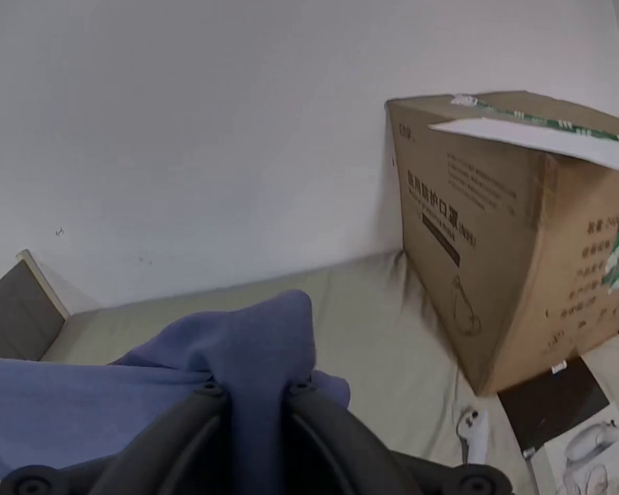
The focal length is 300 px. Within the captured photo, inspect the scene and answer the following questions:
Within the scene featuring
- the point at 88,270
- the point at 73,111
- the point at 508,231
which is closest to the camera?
the point at 508,231

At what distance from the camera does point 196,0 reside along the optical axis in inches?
23.21

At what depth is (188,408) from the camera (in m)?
0.07

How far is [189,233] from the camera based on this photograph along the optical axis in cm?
94.0

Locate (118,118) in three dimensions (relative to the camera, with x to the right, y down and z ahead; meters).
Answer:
(-0.571, -0.410, 0.721)

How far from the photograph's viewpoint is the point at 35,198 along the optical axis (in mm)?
788

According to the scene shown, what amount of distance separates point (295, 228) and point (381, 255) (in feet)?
1.03

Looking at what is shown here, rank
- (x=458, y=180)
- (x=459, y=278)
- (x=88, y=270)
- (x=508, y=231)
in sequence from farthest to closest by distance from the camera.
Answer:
(x=88, y=270)
(x=459, y=278)
(x=458, y=180)
(x=508, y=231)

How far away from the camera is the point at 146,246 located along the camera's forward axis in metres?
0.95

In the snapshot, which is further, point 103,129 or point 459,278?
point 103,129

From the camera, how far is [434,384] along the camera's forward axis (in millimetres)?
575

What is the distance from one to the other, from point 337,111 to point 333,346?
0.65 m

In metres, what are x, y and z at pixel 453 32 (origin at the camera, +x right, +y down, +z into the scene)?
(0.477, -0.642, 0.693)

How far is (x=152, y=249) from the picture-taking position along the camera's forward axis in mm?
952

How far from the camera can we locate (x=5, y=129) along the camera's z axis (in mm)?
630

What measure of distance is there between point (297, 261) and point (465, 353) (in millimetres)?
623

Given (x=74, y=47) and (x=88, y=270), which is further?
(x=88, y=270)

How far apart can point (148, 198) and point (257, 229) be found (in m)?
0.39

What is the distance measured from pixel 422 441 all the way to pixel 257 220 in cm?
76.7

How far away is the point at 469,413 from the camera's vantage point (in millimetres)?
481

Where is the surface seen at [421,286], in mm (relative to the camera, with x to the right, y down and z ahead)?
(338, 113, 848)

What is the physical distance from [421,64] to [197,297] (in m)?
1.08

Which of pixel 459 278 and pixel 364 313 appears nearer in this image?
pixel 459 278
